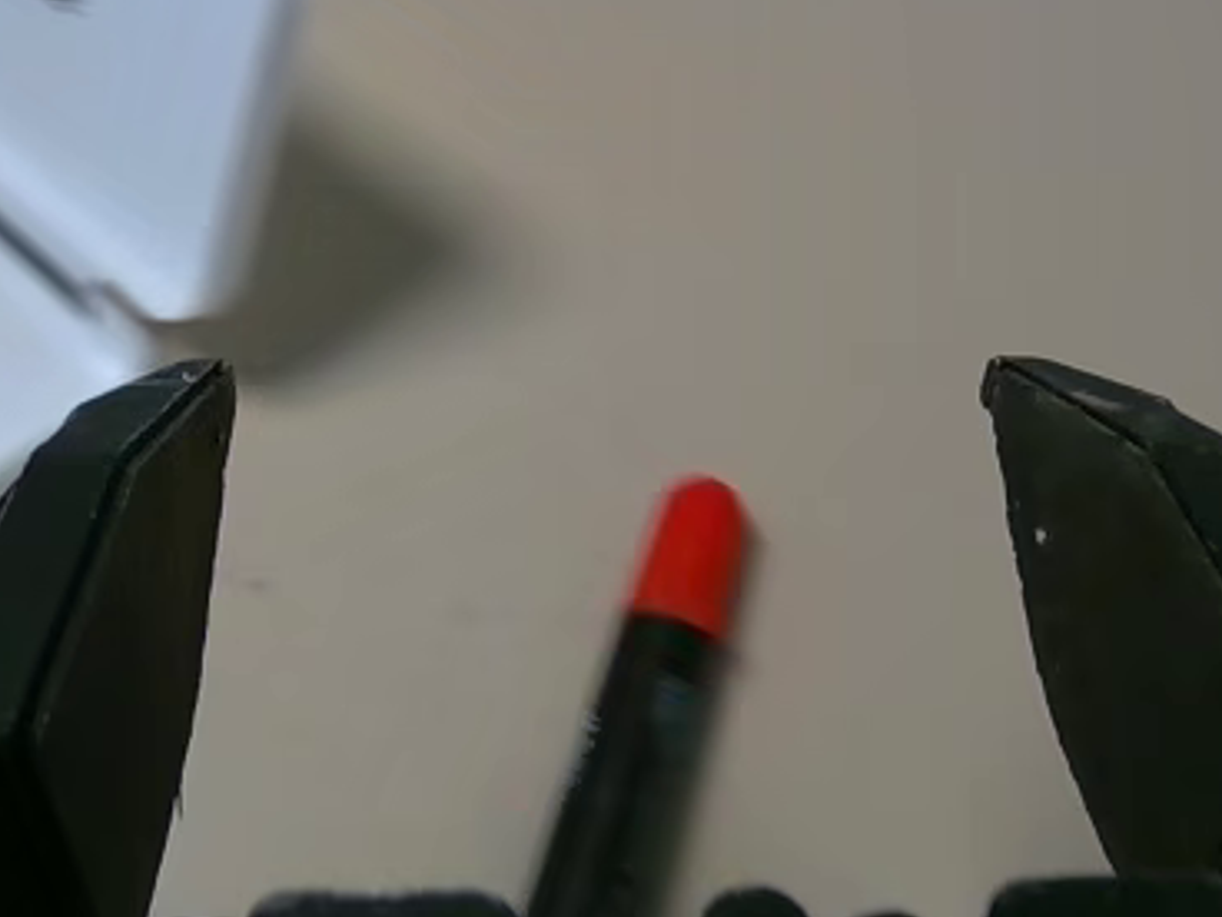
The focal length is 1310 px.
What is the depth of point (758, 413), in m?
0.258
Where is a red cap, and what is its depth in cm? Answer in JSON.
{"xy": [695, 556], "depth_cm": 22.3}
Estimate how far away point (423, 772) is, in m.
0.215
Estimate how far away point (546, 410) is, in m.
0.262
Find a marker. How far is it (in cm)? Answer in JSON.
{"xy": [619, 815], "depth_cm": 19.6}
